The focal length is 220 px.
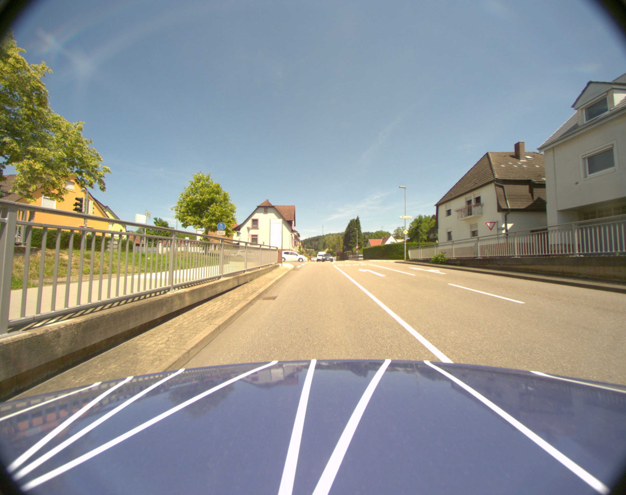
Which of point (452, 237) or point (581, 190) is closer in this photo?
point (581, 190)

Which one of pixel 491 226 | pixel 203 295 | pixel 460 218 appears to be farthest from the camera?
pixel 460 218

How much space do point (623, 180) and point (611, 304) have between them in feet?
36.5

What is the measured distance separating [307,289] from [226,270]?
10.7 ft

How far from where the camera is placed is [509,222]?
18.2 metres

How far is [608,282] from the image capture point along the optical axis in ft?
24.1

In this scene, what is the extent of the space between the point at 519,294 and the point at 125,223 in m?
66.2

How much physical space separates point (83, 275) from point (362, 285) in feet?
28.0

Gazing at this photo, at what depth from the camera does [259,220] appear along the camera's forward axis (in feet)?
128

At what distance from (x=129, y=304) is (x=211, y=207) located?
18.0 metres

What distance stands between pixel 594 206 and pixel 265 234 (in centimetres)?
3617

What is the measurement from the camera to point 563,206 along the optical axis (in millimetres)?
13940

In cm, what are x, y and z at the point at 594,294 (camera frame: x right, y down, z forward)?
(870, 137, 683)

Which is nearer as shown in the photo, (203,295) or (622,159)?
(203,295)

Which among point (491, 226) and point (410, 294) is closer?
point (410, 294)

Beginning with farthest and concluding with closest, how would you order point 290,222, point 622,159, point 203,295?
point 290,222 → point 622,159 → point 203,295

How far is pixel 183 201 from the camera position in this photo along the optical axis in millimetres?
21502

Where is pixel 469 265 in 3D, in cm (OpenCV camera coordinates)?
(995, 101, 1412)

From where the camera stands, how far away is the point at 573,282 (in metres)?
7.90

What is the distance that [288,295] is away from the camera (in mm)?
7993

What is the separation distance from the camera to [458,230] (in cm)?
2362

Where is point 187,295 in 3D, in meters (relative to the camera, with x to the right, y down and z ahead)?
(-2.94, 1.06, 5.10)

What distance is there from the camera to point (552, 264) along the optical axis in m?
8.99
